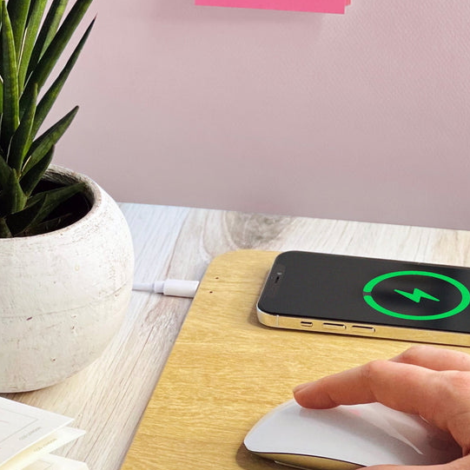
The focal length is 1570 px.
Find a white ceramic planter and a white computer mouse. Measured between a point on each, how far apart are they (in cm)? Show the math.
White ceramic planter: at (4, 292), depth ≈ 71.1 cm
White computer mouse: at (348, 439), depth ≈ 69.0 cm
Difference across the image ≈ 16.8 cm
Depth difference = 71.1 − 69.0 = 2.1 cm
Distance = √(difference across the image² + depth difference²) = √(16.8² + 2.1²) = 16.9 cm
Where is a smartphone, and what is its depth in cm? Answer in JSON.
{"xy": [413, 301], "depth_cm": 81.1}
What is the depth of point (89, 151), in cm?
115.0
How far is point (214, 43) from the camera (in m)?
1.073
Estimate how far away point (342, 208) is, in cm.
114.2
